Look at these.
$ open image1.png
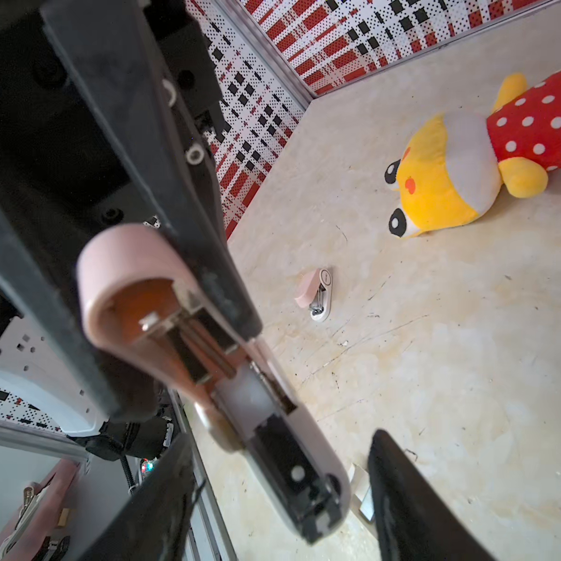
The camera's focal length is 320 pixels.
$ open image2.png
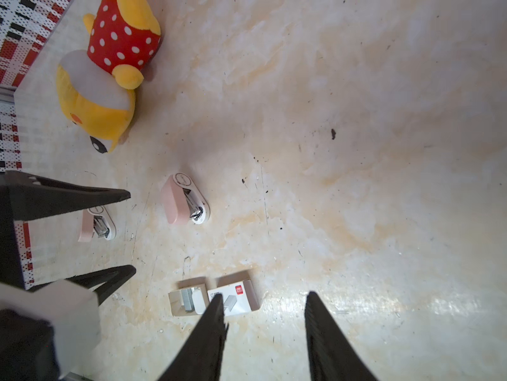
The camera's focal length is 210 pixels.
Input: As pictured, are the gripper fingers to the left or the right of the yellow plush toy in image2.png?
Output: right
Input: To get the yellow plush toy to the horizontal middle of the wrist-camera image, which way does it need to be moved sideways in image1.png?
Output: left
